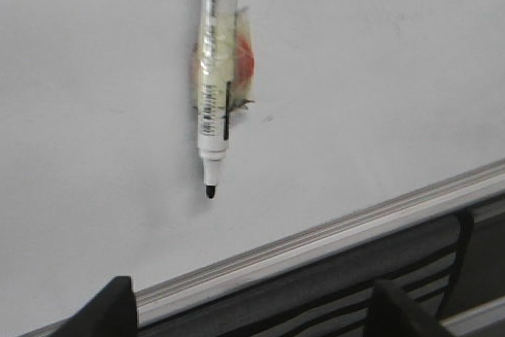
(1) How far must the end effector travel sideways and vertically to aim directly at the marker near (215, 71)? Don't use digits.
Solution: one centimetre left, three centimetres up
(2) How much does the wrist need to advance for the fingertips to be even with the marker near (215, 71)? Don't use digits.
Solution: thirteen centimetres
